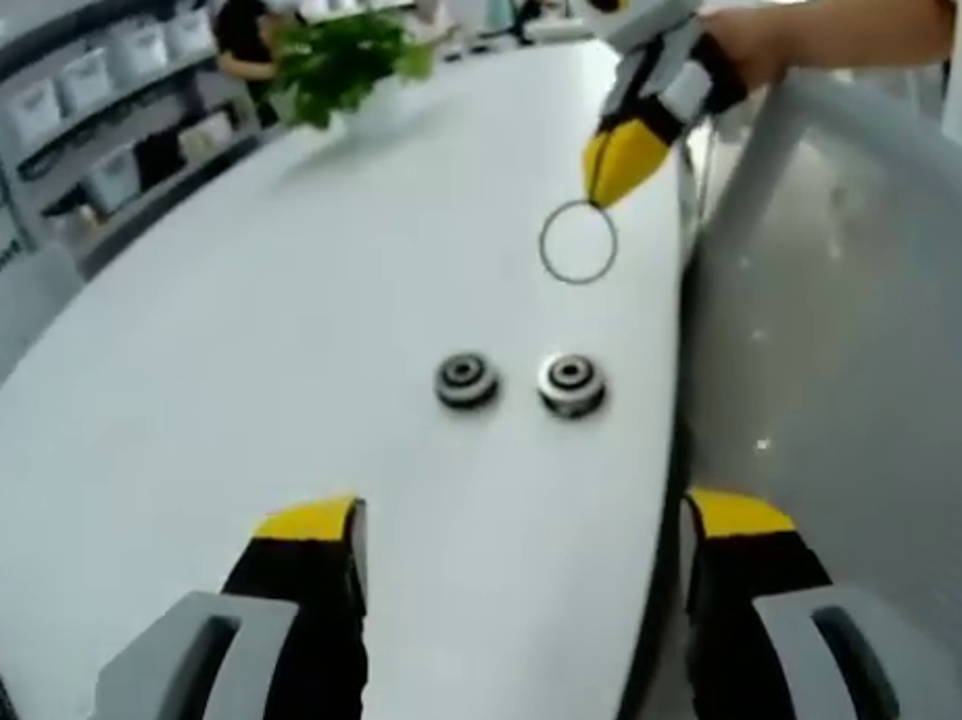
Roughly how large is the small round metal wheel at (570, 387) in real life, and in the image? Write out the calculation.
True size ≈ 4.1 cm
Edge pixels: (539, 387), (606, 387)
Size in pixels = 606 - 539 = 67 px
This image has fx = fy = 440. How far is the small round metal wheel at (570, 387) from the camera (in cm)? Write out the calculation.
Depth = focal length × true size / size in pixels = 440 × 4.1 / 67 = 26.9 cm
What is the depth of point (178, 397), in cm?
33.8
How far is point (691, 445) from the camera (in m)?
0.255
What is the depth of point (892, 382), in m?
0.154
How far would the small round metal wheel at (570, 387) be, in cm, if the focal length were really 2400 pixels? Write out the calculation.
Depth = focal length × true size / size in pixels = 2400 × 4.1 / 67 = 146.9 cm
